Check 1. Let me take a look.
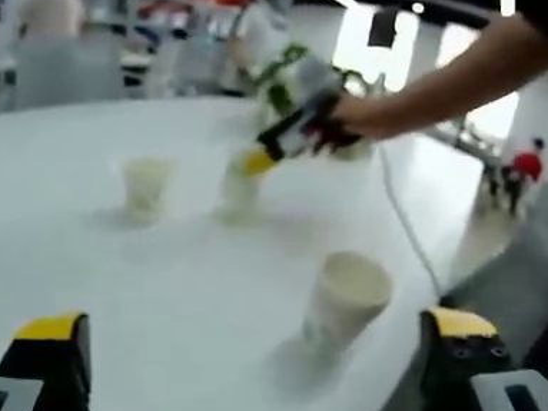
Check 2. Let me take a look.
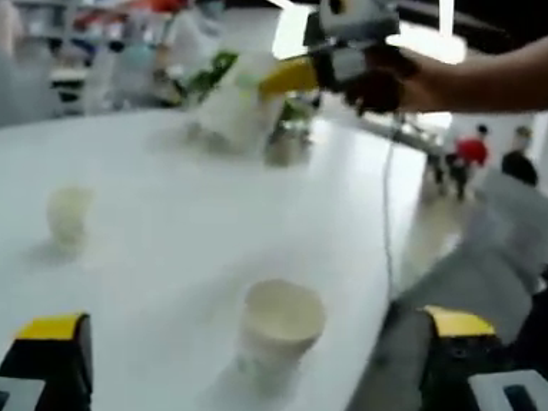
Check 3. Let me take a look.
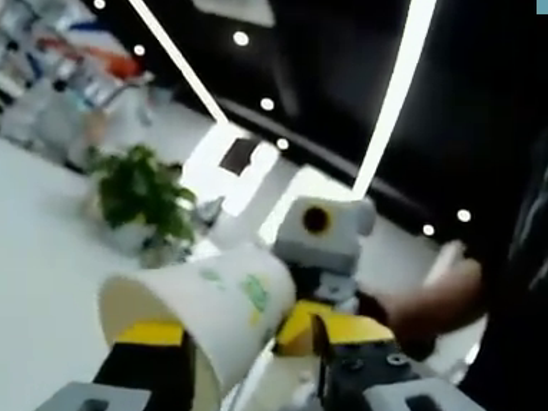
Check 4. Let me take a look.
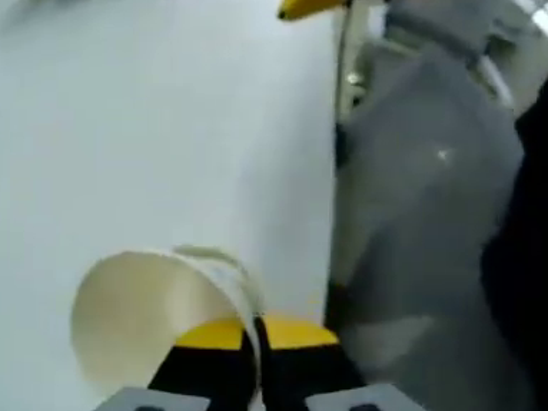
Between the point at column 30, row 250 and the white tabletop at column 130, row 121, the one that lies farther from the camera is the white tabletop at column 130, row 121.
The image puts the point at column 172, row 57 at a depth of 38cm.
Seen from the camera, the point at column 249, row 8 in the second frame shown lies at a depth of 540cm.
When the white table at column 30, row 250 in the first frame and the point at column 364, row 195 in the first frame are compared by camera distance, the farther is the point at column 364, row 195 in the first frame.
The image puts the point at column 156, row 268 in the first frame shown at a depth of 36cm.
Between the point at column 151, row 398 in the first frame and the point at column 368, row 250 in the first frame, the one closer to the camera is the point at column 151, row 398 in the first frame.
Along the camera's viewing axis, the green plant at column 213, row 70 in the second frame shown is 82cm out.
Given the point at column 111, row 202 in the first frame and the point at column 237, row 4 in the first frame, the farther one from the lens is the point at column 237, row 4 in the first frame.
